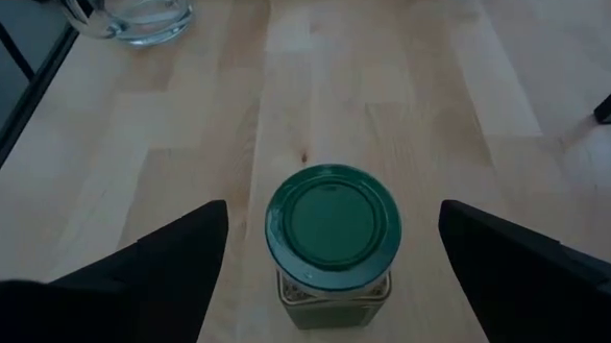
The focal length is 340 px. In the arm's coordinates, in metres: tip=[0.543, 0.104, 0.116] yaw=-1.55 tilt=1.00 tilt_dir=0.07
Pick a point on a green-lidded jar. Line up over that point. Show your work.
Green-lidded jar: at (332, 227)
Going straight down, the gripper lands at: (334, 216)
Error right in the image ≈ -0.001 m
Error up in the image ≈ -0.004 m
Image right, in the arm's axes = (cos(yaw), sin(yaw)) = (cos(-1.55), sin(-1.55)) = (0.021, -1.000)
Image up, in the arm's axes = (-sin(yaw), cos(yaw)) = (1.000, 0.021)
Move = error right × image right + error up × image up = -0.001 × (0.021, -1.000) + (-0.004) × (1.000, 0.021) = (-0.004, 0.001) m
Target = tip + move = (0.543, 0.104) + (-0.004, 0.001) = (0.539, 0.105) m
Length of the move = √((-0.004)² + 0.001²) = 0.004 m
Lined up already (within 0.02 m)? 0.004 < 0.02, so yes
